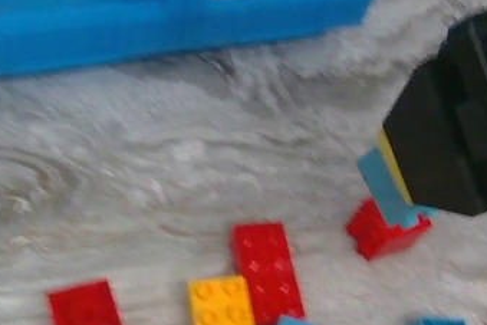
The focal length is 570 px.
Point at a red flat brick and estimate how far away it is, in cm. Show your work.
Position in the image: (267, 271)
Edges: (246, 279), (295, 267)
Span in pixels = √((295 - 246)² + (279 - 267)²) = 50 px
Real span ≈ 3.0 cm
Distance = focal length · real span / span in pixels = 570 · 3.0 / 50 = 34.2 cm
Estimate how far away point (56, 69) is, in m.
0.376
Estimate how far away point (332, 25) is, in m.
0.435
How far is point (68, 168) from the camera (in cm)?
34.5
